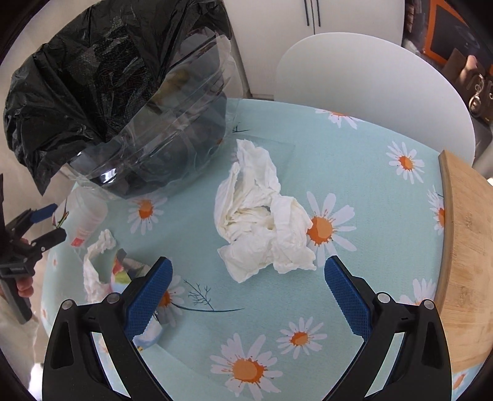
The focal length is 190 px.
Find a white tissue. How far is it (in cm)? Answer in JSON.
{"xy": [264, 226], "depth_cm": 12.0}
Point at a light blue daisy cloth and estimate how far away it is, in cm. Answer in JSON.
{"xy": [274, 336], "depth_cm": 12.2}
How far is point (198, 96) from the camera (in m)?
0.122
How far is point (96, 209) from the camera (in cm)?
22.5
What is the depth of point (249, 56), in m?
0.988
